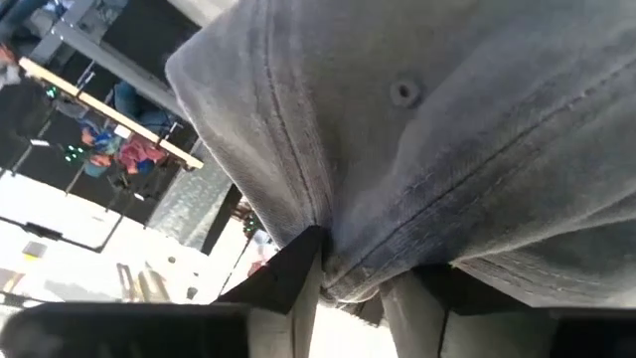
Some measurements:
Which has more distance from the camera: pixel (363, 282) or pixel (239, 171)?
Pixel (239, 171).
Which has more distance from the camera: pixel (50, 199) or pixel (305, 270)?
Pixel (50, 199).
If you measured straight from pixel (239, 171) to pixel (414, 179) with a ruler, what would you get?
Approx. 6.6cm.
